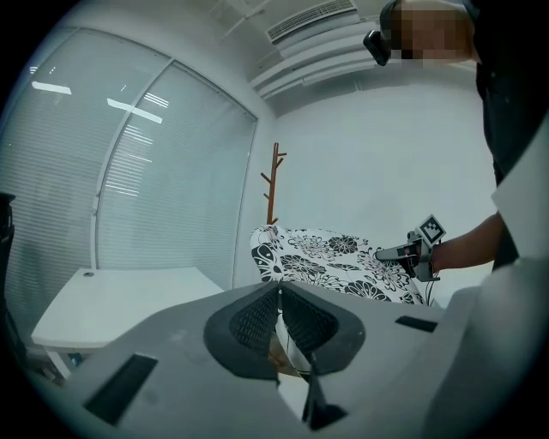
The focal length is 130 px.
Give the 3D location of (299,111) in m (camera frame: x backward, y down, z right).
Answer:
(-1.024, -1.038, 0.233)

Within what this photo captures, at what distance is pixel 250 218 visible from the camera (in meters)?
1.35

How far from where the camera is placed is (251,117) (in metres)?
1.40

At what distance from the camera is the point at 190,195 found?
90.5 centimetres

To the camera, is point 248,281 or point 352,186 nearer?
point 352,186

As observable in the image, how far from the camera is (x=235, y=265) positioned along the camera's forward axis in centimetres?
115.7

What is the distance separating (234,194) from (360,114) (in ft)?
4.29

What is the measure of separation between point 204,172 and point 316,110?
3.734 ft

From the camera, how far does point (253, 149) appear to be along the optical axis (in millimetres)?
1393

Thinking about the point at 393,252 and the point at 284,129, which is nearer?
the point at 393,252

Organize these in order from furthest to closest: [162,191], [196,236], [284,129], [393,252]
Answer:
[284,129] → [196,236] → [162,191] → [393,252]

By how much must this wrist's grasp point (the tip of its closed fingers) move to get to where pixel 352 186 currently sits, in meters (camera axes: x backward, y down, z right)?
(-0.753, -0.293, 0.565)

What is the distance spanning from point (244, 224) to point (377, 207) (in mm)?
1154

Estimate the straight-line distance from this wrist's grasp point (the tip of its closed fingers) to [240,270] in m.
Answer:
1.22

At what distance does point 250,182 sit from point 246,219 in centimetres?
42.8

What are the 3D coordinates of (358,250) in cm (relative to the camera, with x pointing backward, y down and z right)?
(-30.7, 8.6, 22.3)

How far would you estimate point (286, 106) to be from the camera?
109.7 centimetres

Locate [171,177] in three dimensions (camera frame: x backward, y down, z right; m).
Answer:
(-0.787, -0.311, -0.777)

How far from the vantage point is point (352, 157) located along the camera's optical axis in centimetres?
83.2

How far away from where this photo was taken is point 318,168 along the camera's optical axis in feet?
3.30

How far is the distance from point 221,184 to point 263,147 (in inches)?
24.53

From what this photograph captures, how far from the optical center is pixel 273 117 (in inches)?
47.66

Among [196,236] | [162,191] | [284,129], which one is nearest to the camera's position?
[162,191]

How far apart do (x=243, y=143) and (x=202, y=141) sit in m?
0.52

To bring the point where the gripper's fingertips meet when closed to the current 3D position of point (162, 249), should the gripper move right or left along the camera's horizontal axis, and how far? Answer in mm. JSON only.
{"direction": "left", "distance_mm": 780}

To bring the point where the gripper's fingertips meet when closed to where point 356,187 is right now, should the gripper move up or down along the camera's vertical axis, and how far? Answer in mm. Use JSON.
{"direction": "up", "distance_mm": 284}

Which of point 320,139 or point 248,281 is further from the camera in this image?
point 248,281
